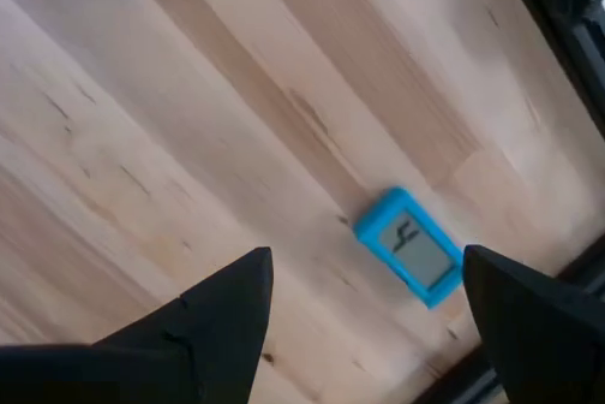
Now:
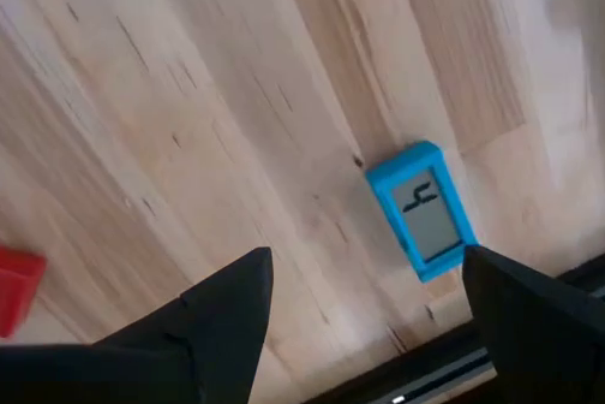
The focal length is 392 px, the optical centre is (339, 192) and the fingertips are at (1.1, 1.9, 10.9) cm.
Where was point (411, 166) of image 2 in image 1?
[387, 212]
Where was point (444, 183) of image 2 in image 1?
[422, 218]
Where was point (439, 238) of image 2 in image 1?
[434, 266]
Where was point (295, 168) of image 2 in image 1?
[290, 239]
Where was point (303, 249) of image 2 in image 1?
[318, 306]
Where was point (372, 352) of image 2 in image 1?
[411, 384]
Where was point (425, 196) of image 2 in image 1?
[408, 234]
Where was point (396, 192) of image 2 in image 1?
[382, 237]
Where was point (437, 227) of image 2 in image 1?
[428, 257]
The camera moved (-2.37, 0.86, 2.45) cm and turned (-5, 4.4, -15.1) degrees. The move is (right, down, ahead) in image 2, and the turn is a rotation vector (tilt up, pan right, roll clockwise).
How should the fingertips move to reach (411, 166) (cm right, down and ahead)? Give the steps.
Same point in image 1: (387, 212)
Lens distortion: small
Corrected for the turn = (387, 212) rotated by (5, -4.4, 15.1) degrees = (355, 186)
Parallax in x = 355 - 411 = -56 px
Pixels from centre = 355 - 339 = 16 px
Depth = (focal length · move right - pixels from centre · move ahead) / parallax = (392 · (-2.37) - 16 · 2.45) / (-56) = (-929.04 - 39.2) / (-56) = -968.24 / (-56) = 17.3 cm
Right of the camera = (x - centre x) · depth / focal length = (411 - 339) · 17.3 / 392 = 3.2 cm
Down from the camera = (y - centre y) · depth / focal length = (166 - 192) · 17.3 / 392 = -1.1 cm
Offset = (right, down, depth) - fingertips = (3.2, -1.1, 17.3) - (1.1, 1.9, 10.9) = (2.1, -3.0, 6.4) cm
Would closing now pinch that exact spot? no
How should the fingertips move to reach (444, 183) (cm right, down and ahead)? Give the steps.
Same point in image 1: (422, 218)
Lens distortion: small
Corrected for the turn = (422, 218) rotated by (5, -4.4, 15.1) degrees = (386, 200)
Parallax in x = 386 - 444 = -58 px
Pixels from centre = 386 - 339 = 47 px
Depth = (focal length · move right - pixels from centre · move ahead) / parallax = (392 · (-2.37) - 47 · 2.45) / (-58) = (-929.04 - 115.15) / (-58) = -1044.19 / (-58) = 18.0 cm
Right of the camera = (x - centre x) · depth / focal length = (444 - 339) · 18.0 / 392 = 4.8 cm
Down from the camera = (y - centre y) · depth / focal length = (183 - 192) · 18.0 / 392 = -0.4 cm
Offset = (right, down, depth) - fingertips = (4.8, -0.4, 18.0) - (1.1, 1.9, 10.9) = (3.7, -2.3, 7.1) cm
Would closing now pinch that exact spot? no
